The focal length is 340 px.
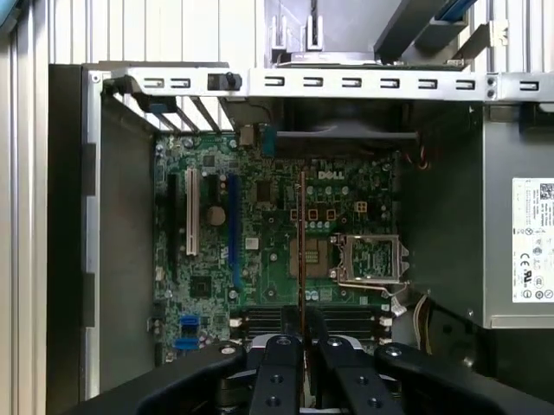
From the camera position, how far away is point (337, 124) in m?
0.212

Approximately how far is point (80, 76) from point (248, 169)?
0.181 m

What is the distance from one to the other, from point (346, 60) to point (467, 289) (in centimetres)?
20.0

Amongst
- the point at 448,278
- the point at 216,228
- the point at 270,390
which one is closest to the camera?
the point at 270,390

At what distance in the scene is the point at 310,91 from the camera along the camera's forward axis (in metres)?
0.194

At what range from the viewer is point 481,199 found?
0.214m

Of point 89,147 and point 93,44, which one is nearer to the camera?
point 89,147

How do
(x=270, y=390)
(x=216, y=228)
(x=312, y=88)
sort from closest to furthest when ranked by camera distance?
(x=270, y=390), (x=312, y=88), (x=216, y=228)

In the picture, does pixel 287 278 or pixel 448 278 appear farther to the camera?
pixel 287 278

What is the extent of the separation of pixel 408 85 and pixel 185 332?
0.302 m

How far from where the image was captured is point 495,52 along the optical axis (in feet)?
1.201

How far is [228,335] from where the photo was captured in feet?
1.157

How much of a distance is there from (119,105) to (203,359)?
23.2 centimetres

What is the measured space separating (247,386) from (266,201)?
0.259 m

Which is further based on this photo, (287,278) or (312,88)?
(287,278)

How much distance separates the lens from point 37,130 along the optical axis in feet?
1.180

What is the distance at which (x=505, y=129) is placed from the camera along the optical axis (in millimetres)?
211

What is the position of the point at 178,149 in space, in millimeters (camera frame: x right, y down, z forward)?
(-101, -64, 350)

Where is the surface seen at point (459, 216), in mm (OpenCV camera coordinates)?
(128, 4, 240)

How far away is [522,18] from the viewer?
0.367 m

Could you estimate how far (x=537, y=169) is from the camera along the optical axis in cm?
21.2

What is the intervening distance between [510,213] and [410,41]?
202 millimetres

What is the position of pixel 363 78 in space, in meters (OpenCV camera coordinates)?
(0.049, -0.076, 0.194)
